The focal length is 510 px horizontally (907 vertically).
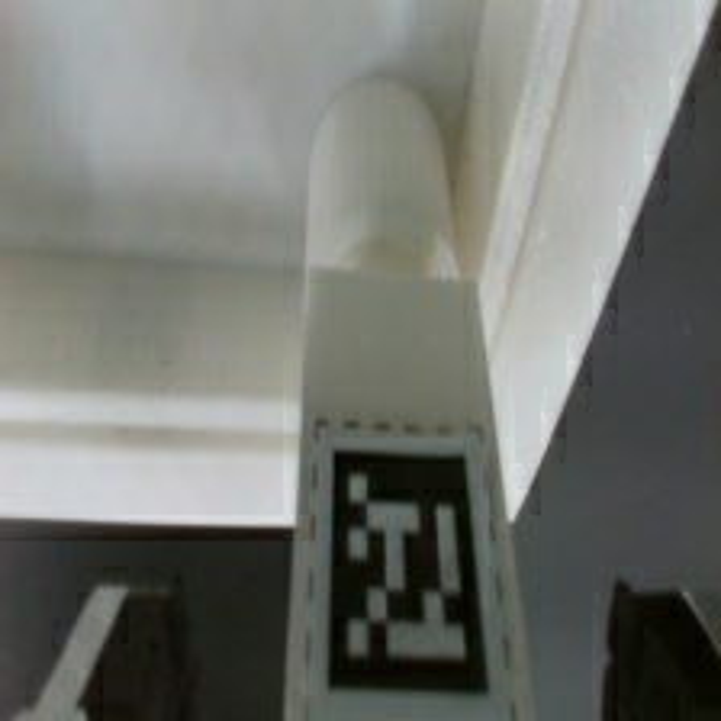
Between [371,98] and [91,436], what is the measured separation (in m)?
0.08

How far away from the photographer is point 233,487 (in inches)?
5.35

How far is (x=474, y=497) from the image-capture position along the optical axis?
0.08 meters

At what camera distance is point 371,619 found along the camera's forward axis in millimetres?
68

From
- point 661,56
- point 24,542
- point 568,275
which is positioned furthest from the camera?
point 24,542

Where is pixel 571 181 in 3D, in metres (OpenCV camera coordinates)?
(0.038, -0.018, 0.095)

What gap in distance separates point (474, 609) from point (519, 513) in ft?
0.47

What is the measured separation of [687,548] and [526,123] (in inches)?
7.36

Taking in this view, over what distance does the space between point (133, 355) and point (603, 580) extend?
20.5 cm

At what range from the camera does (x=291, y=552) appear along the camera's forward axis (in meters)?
0.21

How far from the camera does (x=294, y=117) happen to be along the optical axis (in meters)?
0.12

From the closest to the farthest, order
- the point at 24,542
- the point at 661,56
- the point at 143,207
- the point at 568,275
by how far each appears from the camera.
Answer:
the point at 661,56, the point at 568,275, the point at 143,207, the point at 24,542

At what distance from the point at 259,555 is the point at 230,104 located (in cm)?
12.3

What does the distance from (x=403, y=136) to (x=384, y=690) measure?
0.222ft

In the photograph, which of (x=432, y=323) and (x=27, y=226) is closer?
(x=432, y=323)

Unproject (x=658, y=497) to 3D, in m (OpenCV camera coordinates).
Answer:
(0.116, 0.032, 0.203)

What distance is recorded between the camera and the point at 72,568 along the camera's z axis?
20.8 cm

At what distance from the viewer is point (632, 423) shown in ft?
0.59

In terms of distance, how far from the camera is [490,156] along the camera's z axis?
10.1 cm

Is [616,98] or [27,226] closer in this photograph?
[616,98]

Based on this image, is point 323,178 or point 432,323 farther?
point 323,178

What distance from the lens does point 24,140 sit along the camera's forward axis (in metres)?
0.12

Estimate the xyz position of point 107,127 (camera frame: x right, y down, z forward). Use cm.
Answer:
(-5.9, -2.9, 11.7)
